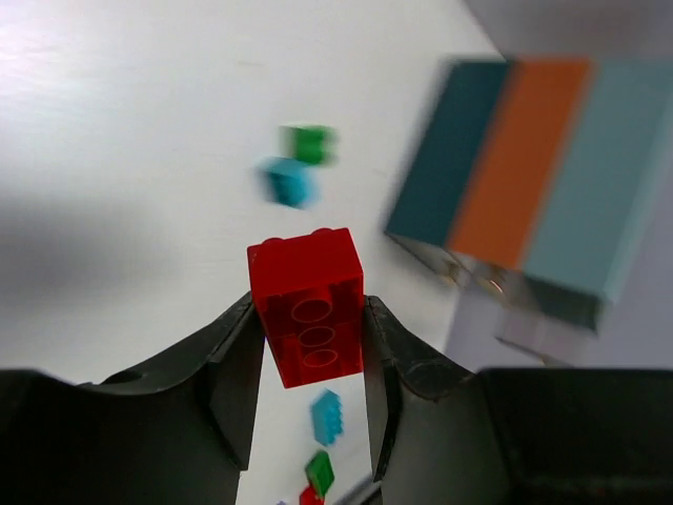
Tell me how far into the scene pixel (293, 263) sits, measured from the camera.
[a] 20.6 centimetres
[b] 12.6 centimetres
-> b
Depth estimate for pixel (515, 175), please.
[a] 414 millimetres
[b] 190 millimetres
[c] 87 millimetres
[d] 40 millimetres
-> a
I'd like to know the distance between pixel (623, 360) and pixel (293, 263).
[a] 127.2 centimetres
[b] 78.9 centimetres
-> b
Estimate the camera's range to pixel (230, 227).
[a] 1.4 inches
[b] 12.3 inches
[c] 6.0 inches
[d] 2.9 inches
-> b
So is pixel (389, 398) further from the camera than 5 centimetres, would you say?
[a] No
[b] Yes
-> b
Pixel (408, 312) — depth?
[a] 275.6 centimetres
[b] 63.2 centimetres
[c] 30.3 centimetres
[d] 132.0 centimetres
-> b
